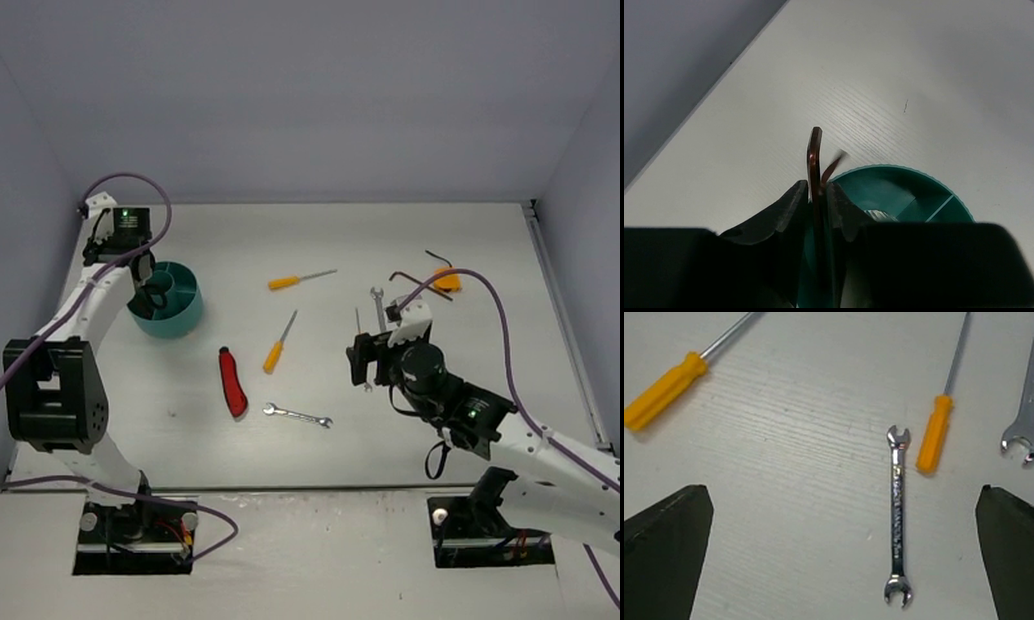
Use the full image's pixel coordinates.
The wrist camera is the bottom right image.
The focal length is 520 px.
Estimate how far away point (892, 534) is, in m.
0.302
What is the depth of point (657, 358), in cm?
37.3
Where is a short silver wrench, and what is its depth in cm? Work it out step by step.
Pixel: (899, 512)
Edges: (897, 430), (897, 593)
Span in pixels = 593 - 430 = 163 px
Actual span ≈ 9.8 cm
Distance = focal length × actual span / span in pixels = 520 × 9.8 / 163 = 31.3 cm
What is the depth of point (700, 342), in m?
0.373
